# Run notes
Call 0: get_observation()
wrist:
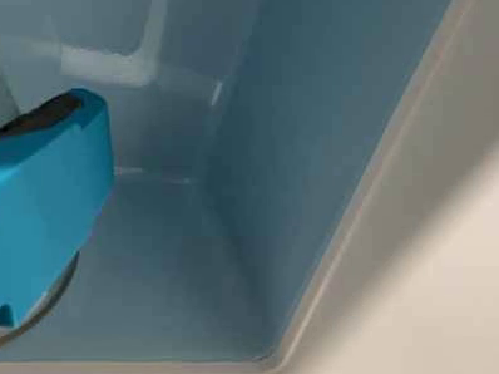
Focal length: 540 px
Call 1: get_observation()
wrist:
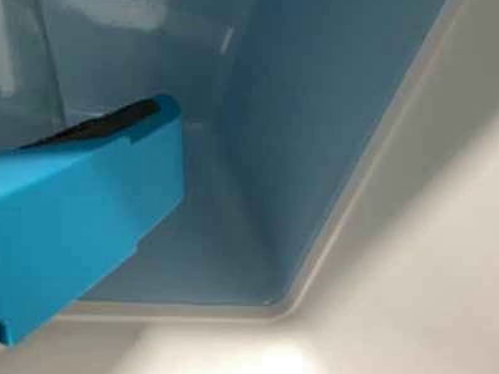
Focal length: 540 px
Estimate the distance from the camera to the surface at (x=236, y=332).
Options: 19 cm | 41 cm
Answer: 19 cm
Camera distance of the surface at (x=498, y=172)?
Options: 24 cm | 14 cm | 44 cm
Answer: 14 cm
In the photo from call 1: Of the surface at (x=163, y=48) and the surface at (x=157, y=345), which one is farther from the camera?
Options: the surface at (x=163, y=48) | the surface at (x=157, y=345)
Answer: the surface at (x=163, y=48)
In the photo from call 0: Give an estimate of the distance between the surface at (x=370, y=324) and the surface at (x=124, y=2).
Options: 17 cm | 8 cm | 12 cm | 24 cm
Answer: 17 cm
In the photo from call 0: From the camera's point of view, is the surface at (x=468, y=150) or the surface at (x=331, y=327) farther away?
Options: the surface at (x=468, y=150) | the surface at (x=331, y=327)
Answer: the surface at (x=331, y=327)
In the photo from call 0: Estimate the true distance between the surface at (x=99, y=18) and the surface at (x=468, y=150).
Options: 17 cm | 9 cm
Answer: 17 cm
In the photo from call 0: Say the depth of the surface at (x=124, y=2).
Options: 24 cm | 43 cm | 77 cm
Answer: 24 cm
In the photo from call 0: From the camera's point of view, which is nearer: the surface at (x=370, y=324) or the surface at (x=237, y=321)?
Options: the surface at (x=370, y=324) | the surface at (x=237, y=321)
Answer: the surface at (x=370, y=324)
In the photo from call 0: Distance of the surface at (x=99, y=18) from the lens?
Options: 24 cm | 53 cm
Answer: 24 cm
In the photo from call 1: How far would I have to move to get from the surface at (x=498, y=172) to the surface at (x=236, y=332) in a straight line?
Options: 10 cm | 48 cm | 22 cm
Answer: 10 cm
